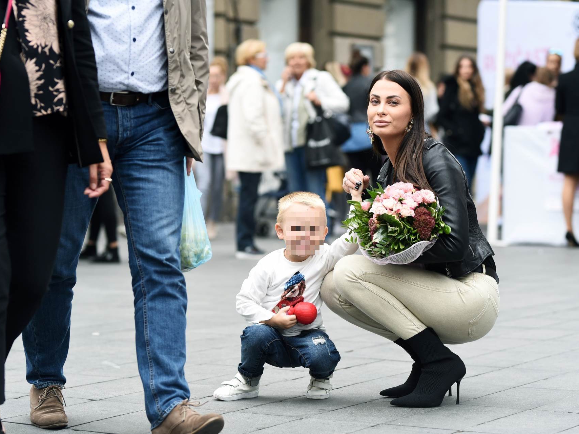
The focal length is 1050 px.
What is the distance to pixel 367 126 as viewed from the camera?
11.4 meters

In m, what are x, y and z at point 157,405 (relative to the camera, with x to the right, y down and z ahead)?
(-0.40, 0.58, 3.23)

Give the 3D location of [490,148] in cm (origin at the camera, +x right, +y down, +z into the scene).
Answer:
(255, -87, 1338)

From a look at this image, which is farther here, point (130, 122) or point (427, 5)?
point (427, 5)

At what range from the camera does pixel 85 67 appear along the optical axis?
318 cm

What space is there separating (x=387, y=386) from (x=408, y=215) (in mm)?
935

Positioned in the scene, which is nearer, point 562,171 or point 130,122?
point 130,122

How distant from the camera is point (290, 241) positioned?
4.03 metres

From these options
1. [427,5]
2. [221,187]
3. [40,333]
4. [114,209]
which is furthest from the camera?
[427,5]

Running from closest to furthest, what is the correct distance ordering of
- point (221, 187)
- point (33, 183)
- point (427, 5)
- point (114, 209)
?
point (33, 183), point (114, 209), point (221, 187), point (427, 5)

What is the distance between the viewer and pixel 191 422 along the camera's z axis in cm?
316

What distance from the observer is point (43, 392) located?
11.9ft

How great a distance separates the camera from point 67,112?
3.19 metres

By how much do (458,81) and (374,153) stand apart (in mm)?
7688

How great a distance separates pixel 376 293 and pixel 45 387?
1221 mm

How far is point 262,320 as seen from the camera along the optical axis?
3.93 m

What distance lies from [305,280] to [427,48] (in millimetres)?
15108

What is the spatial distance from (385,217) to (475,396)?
2.82ft

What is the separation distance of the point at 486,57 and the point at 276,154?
5310 millimetres

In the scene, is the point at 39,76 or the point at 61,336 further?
the point at 61,336

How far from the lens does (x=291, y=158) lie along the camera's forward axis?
10.3m

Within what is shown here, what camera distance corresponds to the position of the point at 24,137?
297 centimetres

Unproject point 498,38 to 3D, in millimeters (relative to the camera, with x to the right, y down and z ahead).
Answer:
(2193, -1881, 11072)
